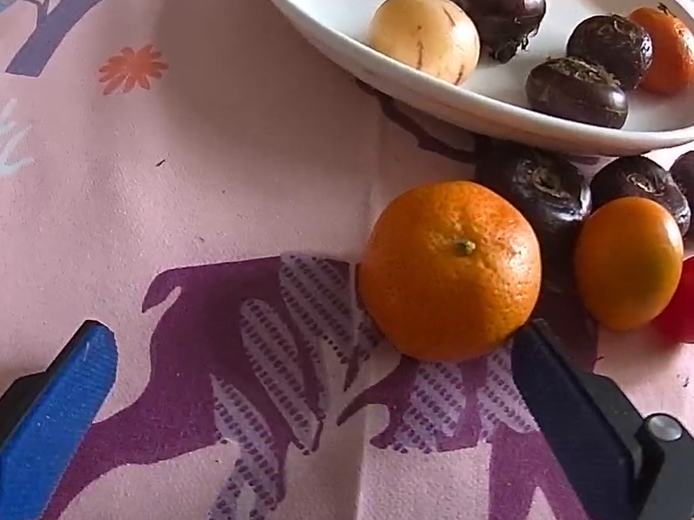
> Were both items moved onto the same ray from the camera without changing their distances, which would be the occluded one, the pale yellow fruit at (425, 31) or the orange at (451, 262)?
the pale yellow fruit
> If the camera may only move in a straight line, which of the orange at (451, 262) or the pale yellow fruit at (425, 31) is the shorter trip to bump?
the orange
